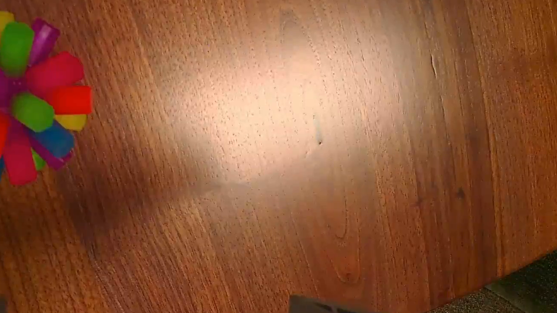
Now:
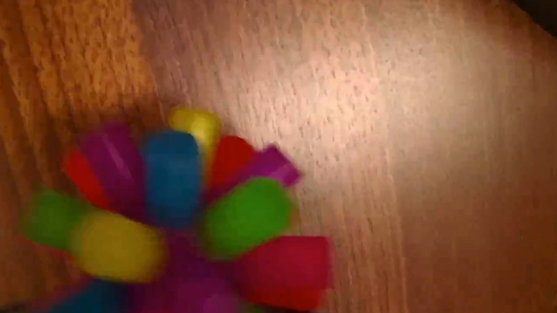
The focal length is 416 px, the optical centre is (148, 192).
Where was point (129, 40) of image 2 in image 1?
out of view
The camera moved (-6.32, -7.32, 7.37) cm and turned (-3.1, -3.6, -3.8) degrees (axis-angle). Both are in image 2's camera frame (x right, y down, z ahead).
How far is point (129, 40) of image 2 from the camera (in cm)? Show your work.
Match in image 1: out of view, so can't triangulate
Depth ≈ 12.5 cm
